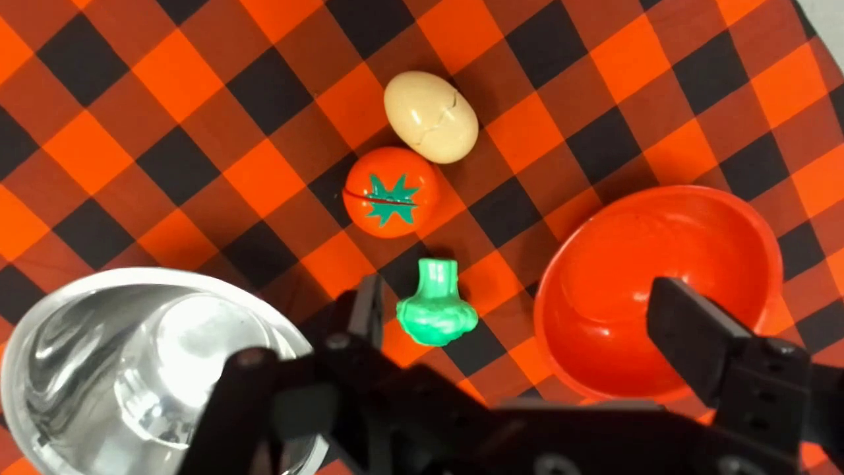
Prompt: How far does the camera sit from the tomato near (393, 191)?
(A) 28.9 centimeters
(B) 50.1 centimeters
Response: (A) 28.9 centimeters

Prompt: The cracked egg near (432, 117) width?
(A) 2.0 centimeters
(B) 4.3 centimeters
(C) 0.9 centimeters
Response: (B) 4.3 centimeters

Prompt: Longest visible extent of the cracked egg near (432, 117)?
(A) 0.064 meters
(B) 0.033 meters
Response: (A) 0.064 meters

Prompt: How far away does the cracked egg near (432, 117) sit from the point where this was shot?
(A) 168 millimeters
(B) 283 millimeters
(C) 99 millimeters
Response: (B) 283 millimeters

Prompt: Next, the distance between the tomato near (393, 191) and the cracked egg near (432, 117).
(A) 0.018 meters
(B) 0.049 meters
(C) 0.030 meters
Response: (B) 0.049 meters

